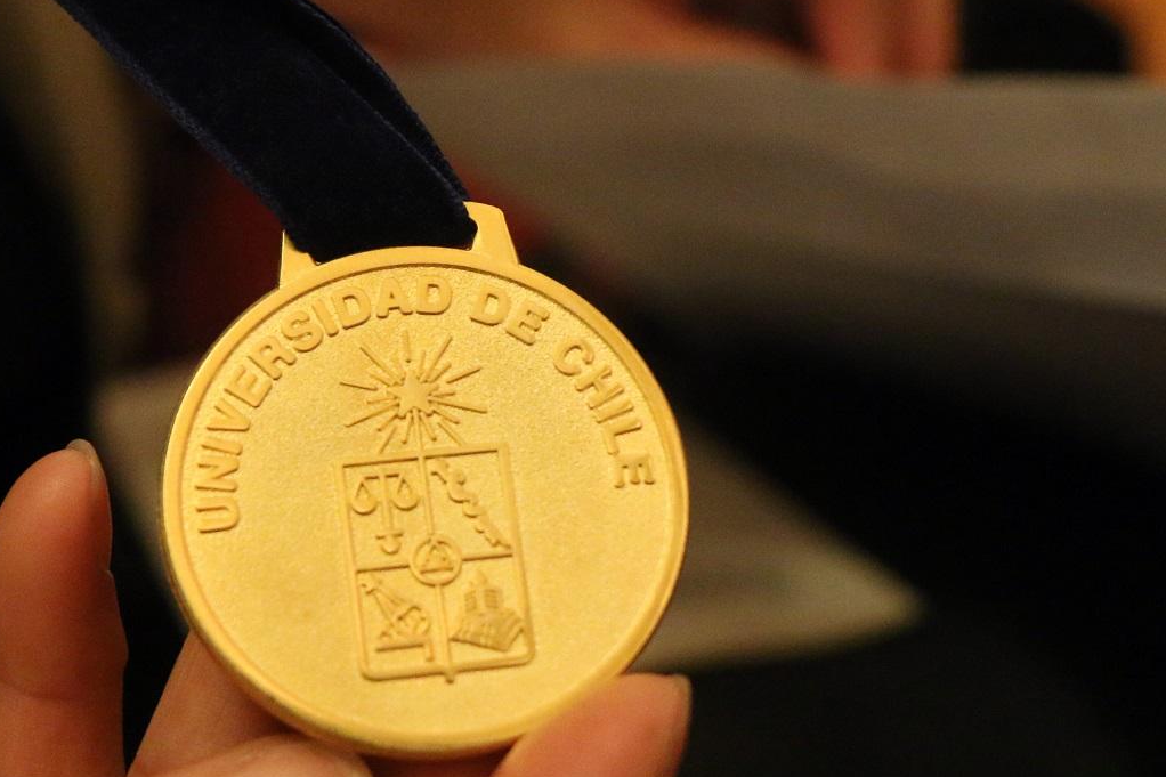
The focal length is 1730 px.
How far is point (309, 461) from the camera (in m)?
0.167
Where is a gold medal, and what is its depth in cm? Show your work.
Location: (421, 499)
Edge pixels: (166, 521), (681, 471)
Span in the image = sqrt((681 - 166)^2 + (521 - 471)^2) = 517 px
Physical span ≈ 5.0 cm
Distance = focal length * physical span / span in the image = 1730 * 5.0 / 517 = 16.7 cm
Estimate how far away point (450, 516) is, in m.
0.166
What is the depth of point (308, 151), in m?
0.173
